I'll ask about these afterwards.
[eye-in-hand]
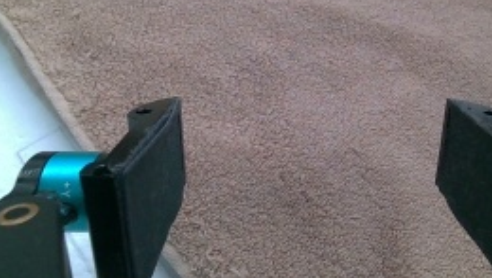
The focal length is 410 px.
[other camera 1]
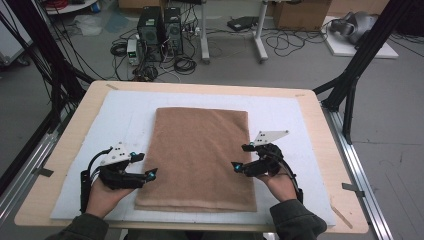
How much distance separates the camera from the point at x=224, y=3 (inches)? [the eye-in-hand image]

9.1 inches

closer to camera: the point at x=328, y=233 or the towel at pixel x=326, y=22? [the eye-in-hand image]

the point at x=328, y=233

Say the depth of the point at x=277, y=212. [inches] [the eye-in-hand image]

6.7 inches

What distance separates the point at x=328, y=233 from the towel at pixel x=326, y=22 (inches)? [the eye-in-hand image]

4.8 inches

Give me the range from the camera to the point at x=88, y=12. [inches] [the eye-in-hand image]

8.5 inches

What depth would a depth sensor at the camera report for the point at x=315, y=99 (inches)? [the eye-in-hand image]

8.0 inches

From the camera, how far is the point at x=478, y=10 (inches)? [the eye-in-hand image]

9.4 inches

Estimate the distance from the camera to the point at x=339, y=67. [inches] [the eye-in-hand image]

8.4 inches

